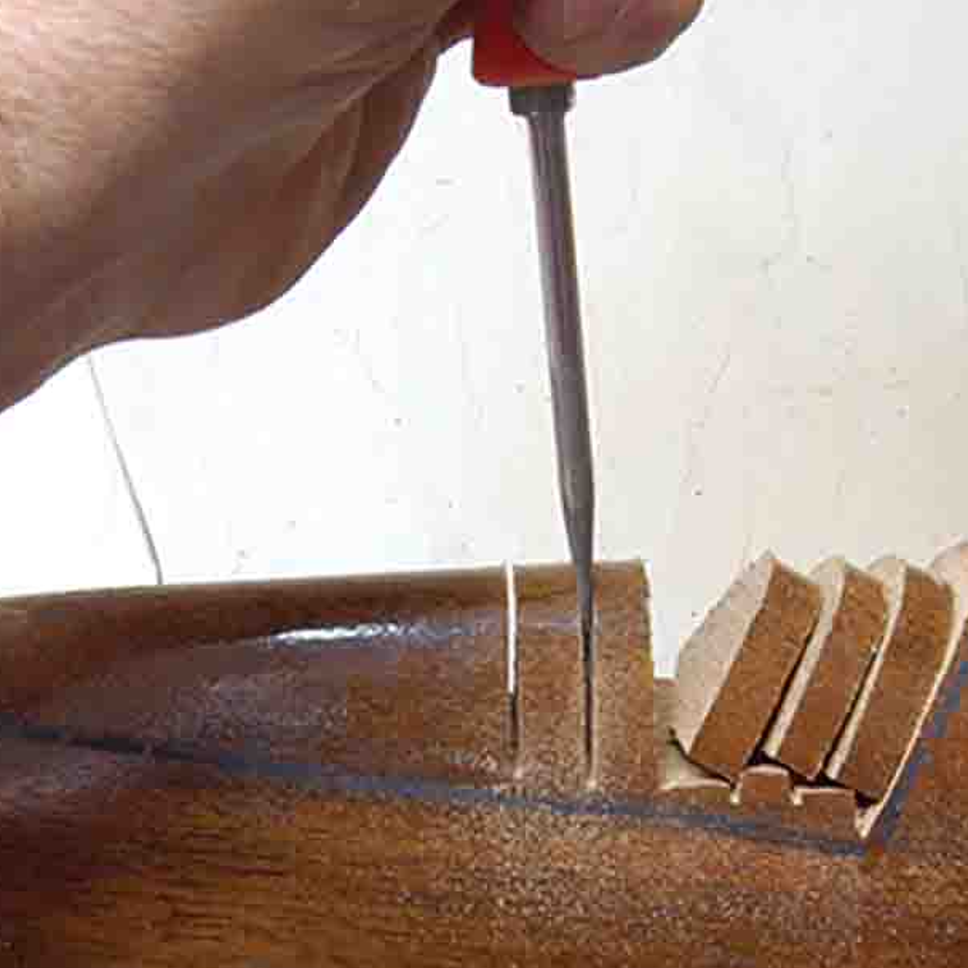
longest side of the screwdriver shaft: 12.8 cm
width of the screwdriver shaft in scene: 0.6 cm
